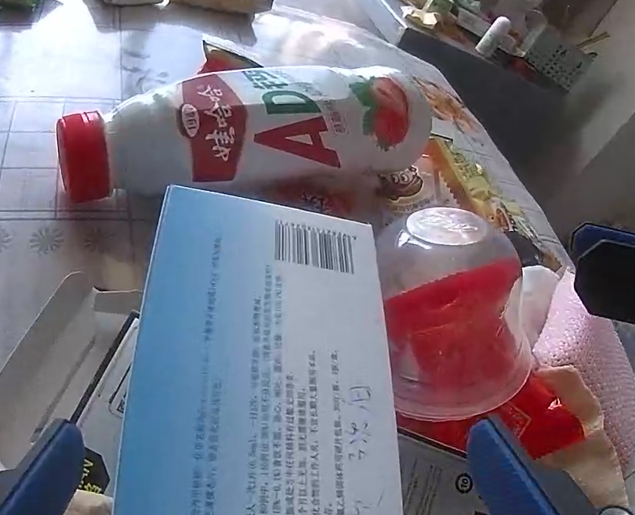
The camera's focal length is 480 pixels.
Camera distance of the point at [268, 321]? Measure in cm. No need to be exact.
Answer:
13
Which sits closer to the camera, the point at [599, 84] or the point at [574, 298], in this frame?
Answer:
point at [574, 298]
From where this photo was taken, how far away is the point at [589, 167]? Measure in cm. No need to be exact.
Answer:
120
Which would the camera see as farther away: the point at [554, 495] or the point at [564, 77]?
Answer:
point at [564, 77]
